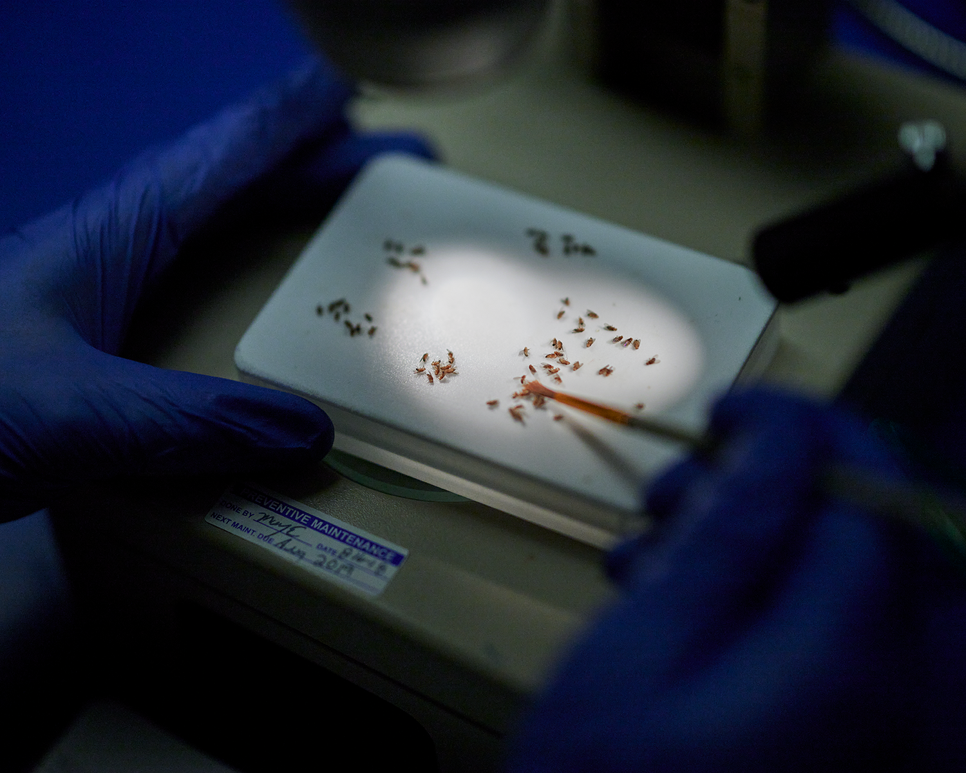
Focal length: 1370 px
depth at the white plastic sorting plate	0.346 m
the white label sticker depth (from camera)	0.328 m
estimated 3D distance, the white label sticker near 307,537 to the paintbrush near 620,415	0.080 m
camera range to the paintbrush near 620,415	0.317 m
